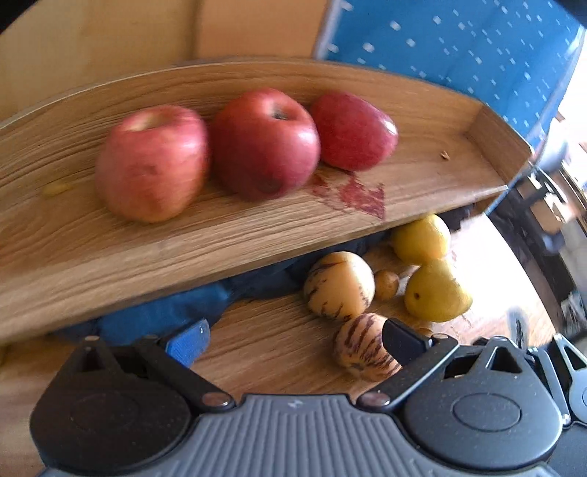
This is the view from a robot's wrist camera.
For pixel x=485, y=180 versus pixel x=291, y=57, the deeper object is pixel x=485, y=180.
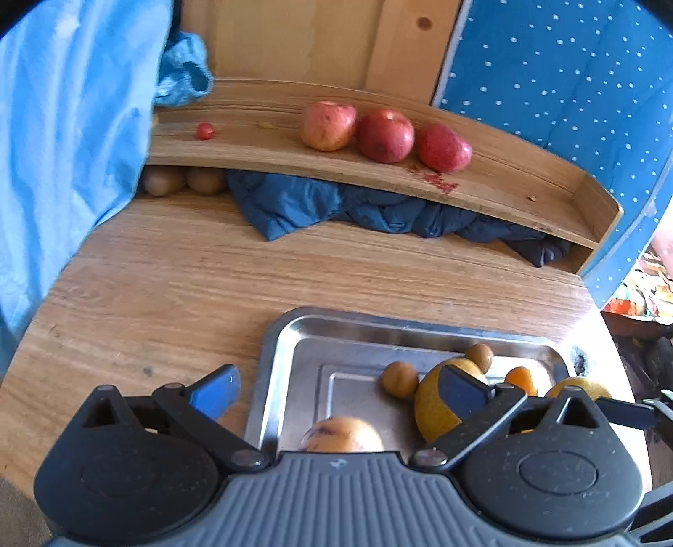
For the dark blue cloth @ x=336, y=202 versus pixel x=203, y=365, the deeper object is the dark blue cloth @ x=336, y=202.
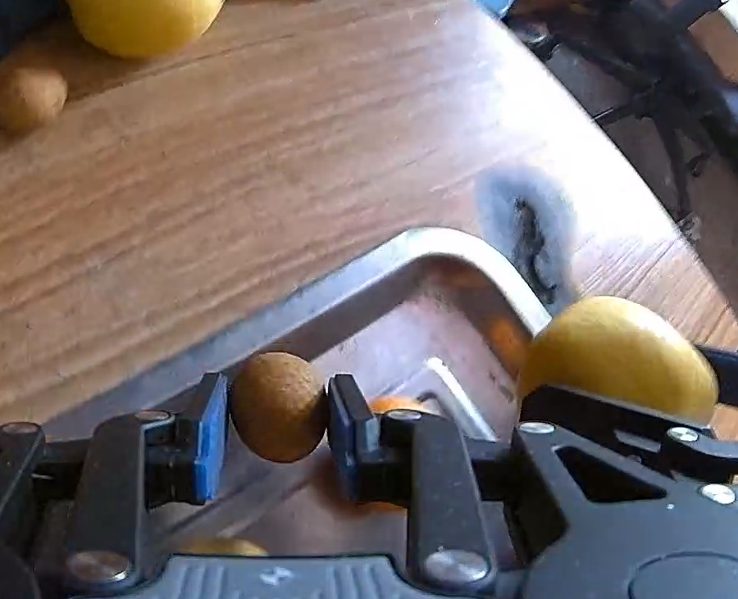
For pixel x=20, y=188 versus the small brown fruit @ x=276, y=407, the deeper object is pixel x=20, y=188.
